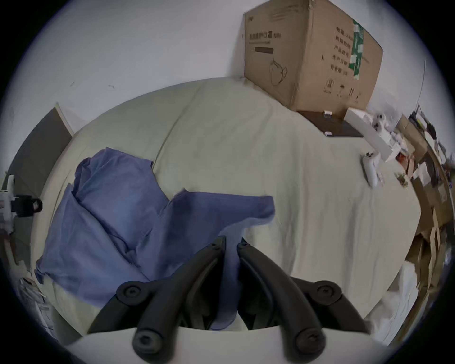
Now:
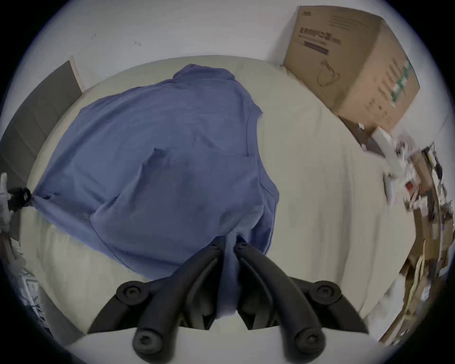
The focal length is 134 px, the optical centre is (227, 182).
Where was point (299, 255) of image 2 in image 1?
hidden
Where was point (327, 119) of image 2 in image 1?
[279, 117]
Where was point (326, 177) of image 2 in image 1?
[263, 179]
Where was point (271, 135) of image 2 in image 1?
[204, 153]
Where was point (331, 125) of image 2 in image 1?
[283, 121]
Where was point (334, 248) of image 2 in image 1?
[271, 253]
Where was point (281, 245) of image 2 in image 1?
hidden
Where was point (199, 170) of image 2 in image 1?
[142, 196]
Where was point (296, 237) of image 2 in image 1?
hidden
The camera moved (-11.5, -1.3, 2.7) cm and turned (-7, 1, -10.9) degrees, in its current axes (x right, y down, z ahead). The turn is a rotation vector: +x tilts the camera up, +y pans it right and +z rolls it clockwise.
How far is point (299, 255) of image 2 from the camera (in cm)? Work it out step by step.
In image 1: hidden, so can't triangulate
Estimated depth ~ 13.5 cm
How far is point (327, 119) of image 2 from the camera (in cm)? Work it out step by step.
In image 1: (279, 117)
Lens distortion: too large to triangulate
Estimated depth ~ 30.0 cm
